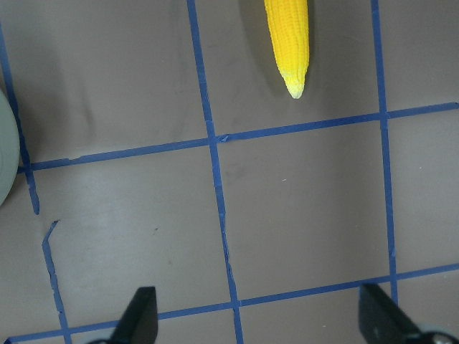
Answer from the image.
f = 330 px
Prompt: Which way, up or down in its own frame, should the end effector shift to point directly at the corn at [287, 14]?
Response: up

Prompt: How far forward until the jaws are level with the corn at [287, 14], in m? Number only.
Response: 0.254

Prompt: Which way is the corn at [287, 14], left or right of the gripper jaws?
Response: right

